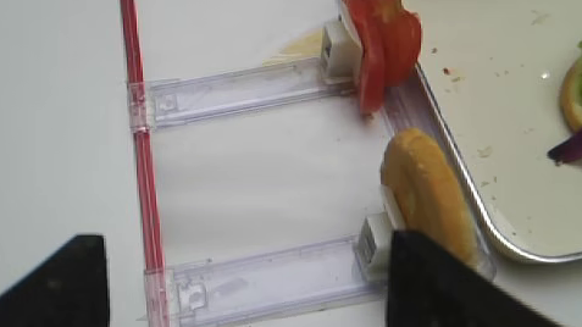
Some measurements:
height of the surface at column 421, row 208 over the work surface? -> ~76 millimeters
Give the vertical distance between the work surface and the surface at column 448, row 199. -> ~94 millimeters
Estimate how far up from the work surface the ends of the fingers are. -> ~209 millimeters
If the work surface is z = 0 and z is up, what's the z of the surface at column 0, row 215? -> ~0 millimeters
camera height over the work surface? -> ~326 millimeters
